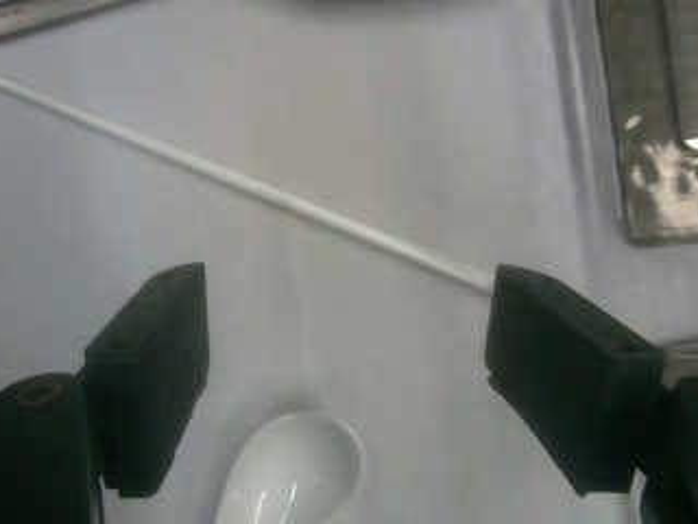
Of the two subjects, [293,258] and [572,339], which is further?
[293,258]

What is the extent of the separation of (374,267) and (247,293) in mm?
52

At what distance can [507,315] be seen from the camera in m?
0.095

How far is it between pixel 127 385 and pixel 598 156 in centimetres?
22.8

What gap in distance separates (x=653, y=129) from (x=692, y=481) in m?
0.191

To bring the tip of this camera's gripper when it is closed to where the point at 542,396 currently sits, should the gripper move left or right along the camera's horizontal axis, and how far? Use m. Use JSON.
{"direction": "right", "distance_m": 0.035}

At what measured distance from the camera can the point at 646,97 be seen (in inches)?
8.25

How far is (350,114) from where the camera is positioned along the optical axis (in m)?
0.192

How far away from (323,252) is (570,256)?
0.113 metres

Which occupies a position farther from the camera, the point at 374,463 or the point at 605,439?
the point at 374,463

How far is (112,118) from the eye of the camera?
16.4 centimetres

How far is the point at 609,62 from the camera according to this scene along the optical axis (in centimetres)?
22.3

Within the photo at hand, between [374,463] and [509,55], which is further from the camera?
[509,55]

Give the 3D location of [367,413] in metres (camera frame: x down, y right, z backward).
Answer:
(0.060, 0.007, -0.189)

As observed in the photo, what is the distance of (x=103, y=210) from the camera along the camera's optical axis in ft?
0.531

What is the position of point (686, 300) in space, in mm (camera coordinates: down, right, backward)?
(18, 158, -238)

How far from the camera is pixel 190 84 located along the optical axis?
0.568ft

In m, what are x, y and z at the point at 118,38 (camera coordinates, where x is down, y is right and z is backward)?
(-0.082, -0.084, -0.166)

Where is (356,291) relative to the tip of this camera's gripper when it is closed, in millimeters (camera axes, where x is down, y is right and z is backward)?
(5, 4, -77)

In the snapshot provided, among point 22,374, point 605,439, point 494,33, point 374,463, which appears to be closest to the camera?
point 605,439

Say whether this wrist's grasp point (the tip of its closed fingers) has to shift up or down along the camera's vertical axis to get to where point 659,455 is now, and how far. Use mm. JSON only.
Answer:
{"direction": "down", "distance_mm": 20}

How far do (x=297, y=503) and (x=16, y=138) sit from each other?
167 millimetres

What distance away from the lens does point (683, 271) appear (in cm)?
23.9

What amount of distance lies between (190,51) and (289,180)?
0.199ft

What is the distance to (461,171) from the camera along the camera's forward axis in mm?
206

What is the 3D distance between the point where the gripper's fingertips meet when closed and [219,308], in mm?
77

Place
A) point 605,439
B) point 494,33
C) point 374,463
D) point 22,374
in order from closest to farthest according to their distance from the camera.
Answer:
point 605,439
point 22,374
point 374,463
point 494,33
